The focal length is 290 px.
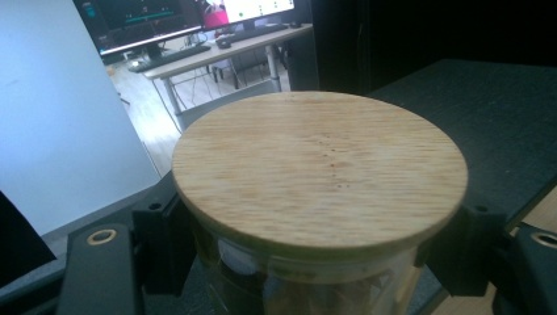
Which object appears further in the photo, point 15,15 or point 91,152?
point 91,152

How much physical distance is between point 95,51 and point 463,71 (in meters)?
1.56

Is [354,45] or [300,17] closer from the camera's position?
[354,45]

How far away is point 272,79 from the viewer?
81.16 inches

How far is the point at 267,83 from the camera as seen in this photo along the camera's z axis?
6.799 ft

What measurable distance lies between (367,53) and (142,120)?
2.52 metres

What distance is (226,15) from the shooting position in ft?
5.76

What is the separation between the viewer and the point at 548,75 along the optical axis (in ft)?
0.99

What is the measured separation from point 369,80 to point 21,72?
1697 mm

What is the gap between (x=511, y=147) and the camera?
8.31 inches

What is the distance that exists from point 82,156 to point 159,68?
2.019ft

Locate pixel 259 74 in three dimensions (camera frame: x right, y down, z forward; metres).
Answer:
(-0.188, -0.901, 3.088)

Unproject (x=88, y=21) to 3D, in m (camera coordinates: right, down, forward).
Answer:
(-0.911, -0.657, 1.365)

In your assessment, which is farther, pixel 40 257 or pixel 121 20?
pixel 121 20

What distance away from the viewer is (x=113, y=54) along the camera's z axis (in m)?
1.48

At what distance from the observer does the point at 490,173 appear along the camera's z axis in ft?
0.63

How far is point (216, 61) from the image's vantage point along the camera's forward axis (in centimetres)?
143.5
